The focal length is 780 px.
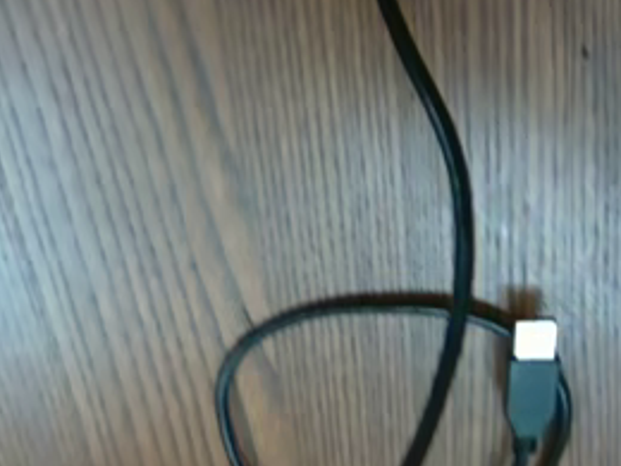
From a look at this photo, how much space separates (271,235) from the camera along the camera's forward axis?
25.7 centimetres

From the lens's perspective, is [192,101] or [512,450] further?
[512,450]

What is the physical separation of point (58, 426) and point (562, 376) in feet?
0.61

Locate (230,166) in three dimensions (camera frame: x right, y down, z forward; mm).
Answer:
(-26, -21, 251)

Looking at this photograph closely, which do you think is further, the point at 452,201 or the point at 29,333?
the point at 29,333

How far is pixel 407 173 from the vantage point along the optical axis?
24.8 centimetres

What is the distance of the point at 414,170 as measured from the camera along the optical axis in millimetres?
247

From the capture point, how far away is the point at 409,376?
27.0 centimetres

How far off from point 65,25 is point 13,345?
118mm

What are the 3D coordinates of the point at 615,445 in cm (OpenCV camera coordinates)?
(10.4, 7.3, 27.2)

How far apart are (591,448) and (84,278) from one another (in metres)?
0.19

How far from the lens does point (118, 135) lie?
251 mm

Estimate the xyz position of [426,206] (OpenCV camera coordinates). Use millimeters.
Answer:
(35, -8, 250)

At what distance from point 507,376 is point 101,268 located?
5.62 inches

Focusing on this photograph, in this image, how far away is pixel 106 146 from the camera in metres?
0.25

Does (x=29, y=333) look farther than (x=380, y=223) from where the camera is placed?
Yes

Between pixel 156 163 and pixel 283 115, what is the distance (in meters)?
0.04

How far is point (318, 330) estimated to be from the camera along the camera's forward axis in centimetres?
26.7

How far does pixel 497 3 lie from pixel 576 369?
120 mm

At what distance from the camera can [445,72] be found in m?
0.24

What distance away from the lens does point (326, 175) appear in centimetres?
25.0
